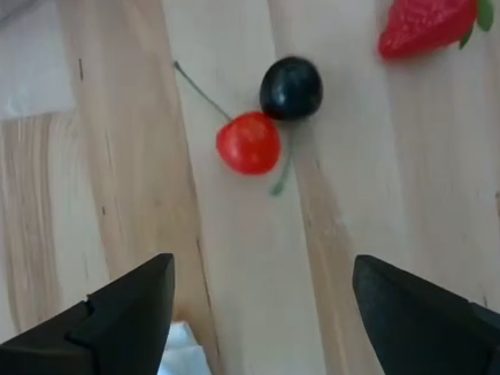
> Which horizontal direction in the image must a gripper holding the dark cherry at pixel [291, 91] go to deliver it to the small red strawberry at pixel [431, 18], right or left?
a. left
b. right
b.
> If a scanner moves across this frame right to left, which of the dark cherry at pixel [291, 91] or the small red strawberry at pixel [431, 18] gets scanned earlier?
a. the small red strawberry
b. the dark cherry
a.
